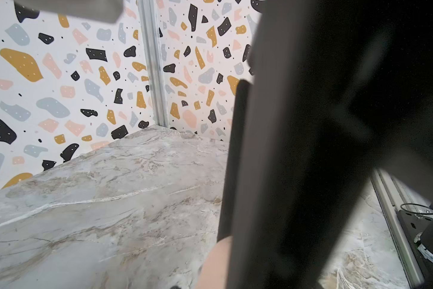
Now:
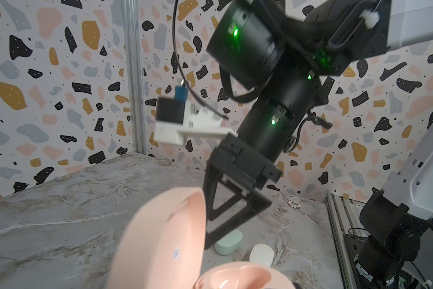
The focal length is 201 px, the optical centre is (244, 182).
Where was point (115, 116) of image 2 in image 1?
[133, 86]
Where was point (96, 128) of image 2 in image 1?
[116, 100]
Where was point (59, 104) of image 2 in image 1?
[75, 74]
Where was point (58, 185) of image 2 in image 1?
[84, 162]
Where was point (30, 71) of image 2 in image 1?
[40, 35]
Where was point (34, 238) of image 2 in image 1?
[65, 217]
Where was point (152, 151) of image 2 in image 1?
[173, 123]
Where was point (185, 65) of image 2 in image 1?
[204, 20]
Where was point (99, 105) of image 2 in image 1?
[116, 74]
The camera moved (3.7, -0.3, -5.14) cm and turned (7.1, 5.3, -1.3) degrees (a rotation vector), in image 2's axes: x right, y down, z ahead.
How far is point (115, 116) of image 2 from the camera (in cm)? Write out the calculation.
Match in image 1: (133, 86)
Lens distortion: small, but non-square pixels can throw off triangulation
Depth ≈ 67.7 cm
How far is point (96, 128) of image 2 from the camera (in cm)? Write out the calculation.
Match in image 1: (116, 100)
Lens distortion: small, but non-square pixels can throw off triangulation
Depth ≈ 62.5 cm
